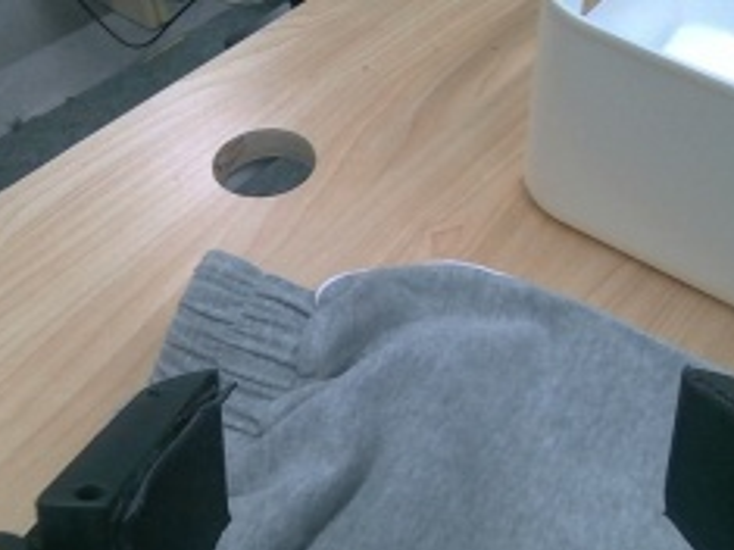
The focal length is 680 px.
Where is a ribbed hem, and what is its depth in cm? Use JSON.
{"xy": [245, 310], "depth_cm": 20.7}
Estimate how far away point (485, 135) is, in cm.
33.3
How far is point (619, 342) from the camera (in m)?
0.213
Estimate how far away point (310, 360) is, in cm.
20.0
